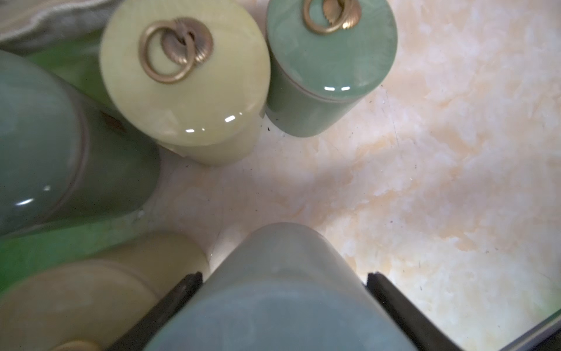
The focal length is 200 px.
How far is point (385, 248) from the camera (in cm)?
19.6
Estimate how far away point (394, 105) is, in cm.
21.2
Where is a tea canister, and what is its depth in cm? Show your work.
Position in the image: (184, 55)
Endpoints: (104, 82), (268, 82)
Apparent size = 268 − 104 = 164 px
Real size ≈ 7.4 cm
Distance from the camera = focal length × real size ÷ apparent size = 200 × 7.4 ÷ 164 = 9.0 cm
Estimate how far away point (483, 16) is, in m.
0.243
